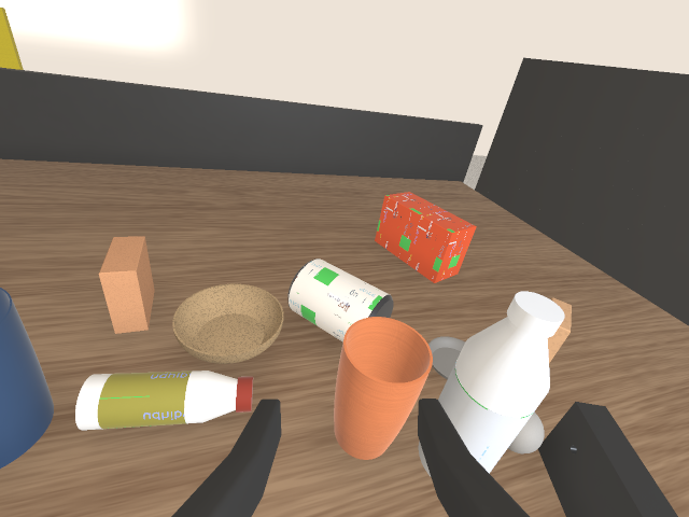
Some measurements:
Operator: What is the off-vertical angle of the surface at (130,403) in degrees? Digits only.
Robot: 46
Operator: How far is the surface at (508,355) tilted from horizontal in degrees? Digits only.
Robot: 64
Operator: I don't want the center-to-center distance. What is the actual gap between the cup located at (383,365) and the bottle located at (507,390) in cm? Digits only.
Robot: 1.9
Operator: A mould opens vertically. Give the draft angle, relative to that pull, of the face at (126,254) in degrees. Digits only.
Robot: 90
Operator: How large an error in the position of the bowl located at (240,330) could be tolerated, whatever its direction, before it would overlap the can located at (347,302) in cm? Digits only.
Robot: 1.0
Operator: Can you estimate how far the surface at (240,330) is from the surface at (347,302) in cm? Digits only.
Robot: 13.2
